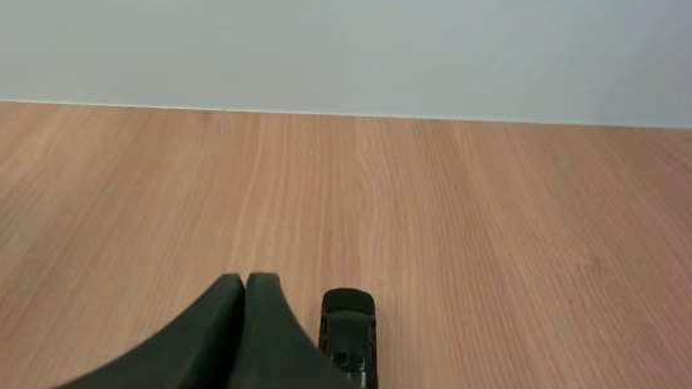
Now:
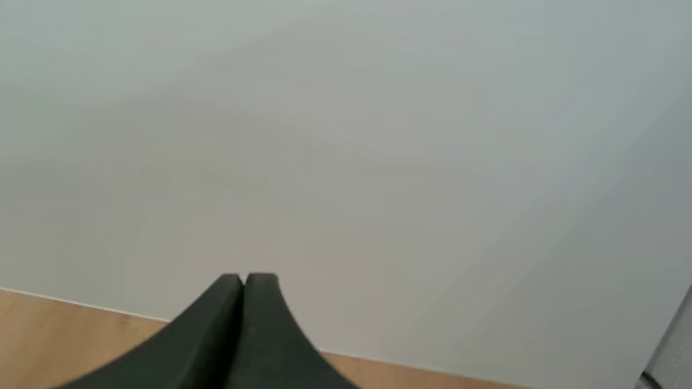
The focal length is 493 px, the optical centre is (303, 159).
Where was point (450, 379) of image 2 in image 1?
[589, 133]
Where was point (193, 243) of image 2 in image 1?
[262, 10]
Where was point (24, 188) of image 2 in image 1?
out of view
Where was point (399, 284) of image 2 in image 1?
[520, 20]
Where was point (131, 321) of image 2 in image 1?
[213, 115]
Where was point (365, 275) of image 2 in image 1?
[476, 15]
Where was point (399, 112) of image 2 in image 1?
out of view
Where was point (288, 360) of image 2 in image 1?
on the gripper
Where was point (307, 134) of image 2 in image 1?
out of view
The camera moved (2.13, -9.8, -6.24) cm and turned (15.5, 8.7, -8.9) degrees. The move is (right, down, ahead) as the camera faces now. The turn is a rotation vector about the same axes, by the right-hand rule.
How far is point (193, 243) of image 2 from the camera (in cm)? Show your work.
In image 1: (262, 10)
Lens distortion: small
Corrected for the turn = (262, 10) rotated by (-15.5, -8.7, 8.9) degrees = (202, 136)
Disparity in y = 136 − 243 = -107 px
Pixels from centre = 136 − 159 = -23 px
Depth = (focal length × move down − pixels from centre × move ahead) ÷ disparity = (493 × (-9.8) − (-23) × (-6.24)) ÷ (-107) = (-4831.4 − 143.52) ÷ (-107) = -4974.92 ÷ (-107) = 46.5 cm
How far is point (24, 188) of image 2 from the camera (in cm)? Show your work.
In image 1: out of view, so can't triangulate
Estimated depth ≈ 43.9 cm
